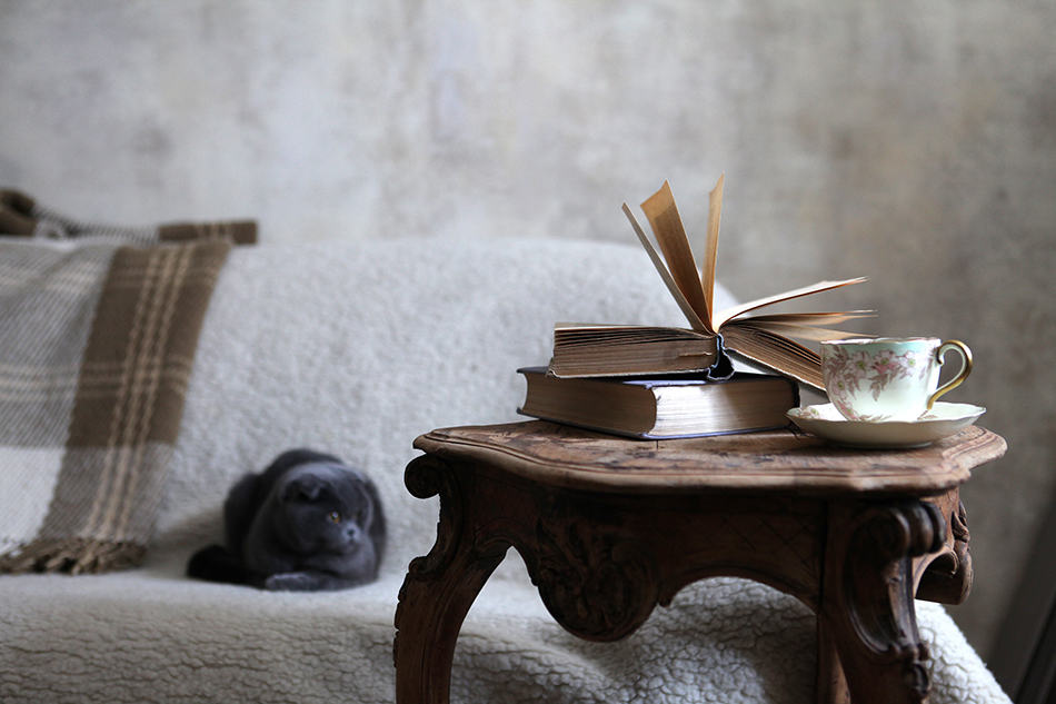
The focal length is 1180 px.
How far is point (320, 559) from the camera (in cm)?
130.2
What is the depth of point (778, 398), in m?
0.956
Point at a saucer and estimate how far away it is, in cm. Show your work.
Position in the image: (887, 428)
Edge pixels: (796, 424), (985, 410)
Apparent span = sqrt((985 - 796)**2 + (424 - 410)**2) = 190 px
True span ~ 13.4 cm
Depth = focal length * true span / apparent span = 1180 * 13.4 / 190 = 83.2 cm
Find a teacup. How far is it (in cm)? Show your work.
Position in the image: (888, 375)
Edge pixels: (825, 380), (970, 368)
Apparent span = sqrt((970 - 825)**2 + (380 - 368)**2) = 145 px
True span ~ 10.6 cm
Depth = focal length * true span / apparent span = 1180 * 10.6 / 145 = 86.3 cm
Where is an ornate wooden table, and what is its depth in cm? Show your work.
Position in the image: (693, 533)
Edge pixels: (439, 533), (964, 542)
Apparent span = sqrt((964 - 439)**2 + (542 - 533)**2) = 525 px
True span ~ 35.7 cm
Depth = focal length * true span / apparent span = 1180 * 35.7 / 525 = 80.2 cm
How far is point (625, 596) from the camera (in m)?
0.798
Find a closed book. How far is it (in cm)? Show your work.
Position in the image: (660, 403)
Edge pixels: (525, 400), (796, 405)
Apparent span = sqrt((796 - 525)**2 + (405 - 400)**2) = 271 px
True span ~ 21.2 cm
Depth = focal length * true span / apparent span = 1180 * 21.2 / 271 = 92.3 cm
